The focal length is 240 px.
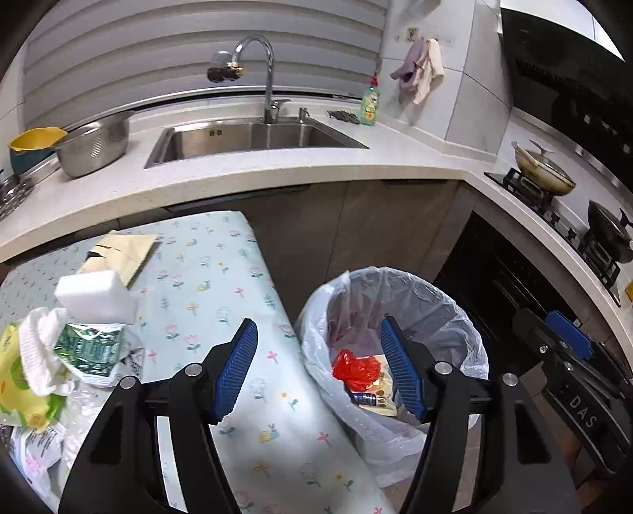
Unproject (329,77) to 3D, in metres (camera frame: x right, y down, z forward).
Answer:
(0.053, -0.811, 0.883)

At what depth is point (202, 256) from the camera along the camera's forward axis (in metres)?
0.329

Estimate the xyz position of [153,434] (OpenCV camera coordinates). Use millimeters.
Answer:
(-57, 61, 52)

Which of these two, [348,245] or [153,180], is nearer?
[153,180]

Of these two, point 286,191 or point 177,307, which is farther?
point 286,191

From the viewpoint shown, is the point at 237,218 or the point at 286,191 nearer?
the point at 237,218

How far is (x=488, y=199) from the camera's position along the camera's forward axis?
675 mm

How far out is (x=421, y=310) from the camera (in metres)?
0.365

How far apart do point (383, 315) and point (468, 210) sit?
0.628 metres

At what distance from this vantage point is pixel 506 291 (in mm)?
675

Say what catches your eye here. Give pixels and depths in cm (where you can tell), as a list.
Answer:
- red plastic bag [357,368]: 41.2 cm
- green wrapper [90,350]
- clear bag [447,312]
- tan envelope [119,252]: 26.4 cm
- metal colander [94,144]
- floral table [221,284]: 29.7 cm

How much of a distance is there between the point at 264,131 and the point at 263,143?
48 mm

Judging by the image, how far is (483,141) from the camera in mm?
878

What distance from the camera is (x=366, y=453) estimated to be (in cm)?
16.9

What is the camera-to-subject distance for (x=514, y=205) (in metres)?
0.573

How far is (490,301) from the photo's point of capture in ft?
2.446

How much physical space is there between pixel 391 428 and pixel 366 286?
8.41 inches

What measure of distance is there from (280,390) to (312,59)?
1134 millimetres
